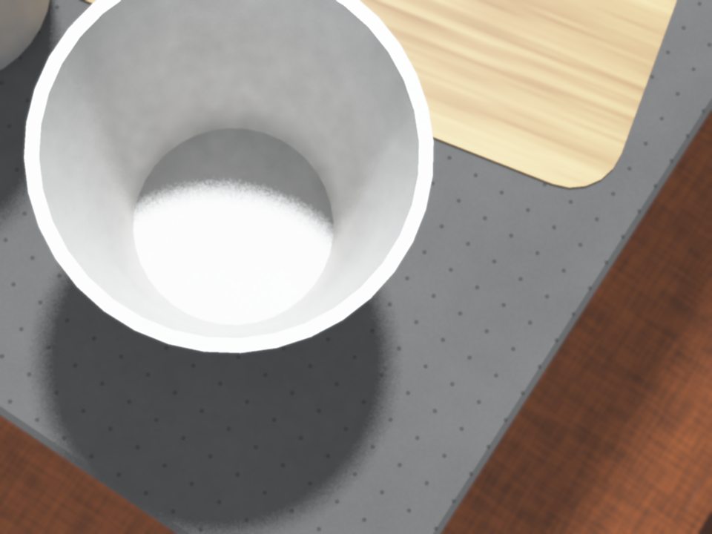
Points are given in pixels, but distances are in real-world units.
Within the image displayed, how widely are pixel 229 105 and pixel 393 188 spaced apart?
0.249 feet

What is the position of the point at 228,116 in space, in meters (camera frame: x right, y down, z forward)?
(-0.035, -0.041, 0.415)

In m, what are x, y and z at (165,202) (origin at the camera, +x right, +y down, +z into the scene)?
(-0.053, -0.018, 0.419)

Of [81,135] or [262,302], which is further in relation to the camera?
[262,302]

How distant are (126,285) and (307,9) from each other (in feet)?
0.263

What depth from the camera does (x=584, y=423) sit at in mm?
1310

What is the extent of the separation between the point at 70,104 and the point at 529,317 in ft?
0.497

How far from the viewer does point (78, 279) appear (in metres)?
0.318

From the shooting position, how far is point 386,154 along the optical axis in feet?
1.169

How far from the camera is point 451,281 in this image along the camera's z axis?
42.6cm

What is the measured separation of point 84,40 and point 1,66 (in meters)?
0.099

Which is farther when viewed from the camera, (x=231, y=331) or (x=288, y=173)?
(x=288, y=173)

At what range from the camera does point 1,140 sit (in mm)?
422

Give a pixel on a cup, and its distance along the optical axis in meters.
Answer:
[228, 165], 0.422 meters

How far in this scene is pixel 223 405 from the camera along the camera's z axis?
41.6 centimetres

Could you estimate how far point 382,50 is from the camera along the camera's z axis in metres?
0.333

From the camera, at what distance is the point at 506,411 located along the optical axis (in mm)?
422

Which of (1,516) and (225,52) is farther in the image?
(1,516)
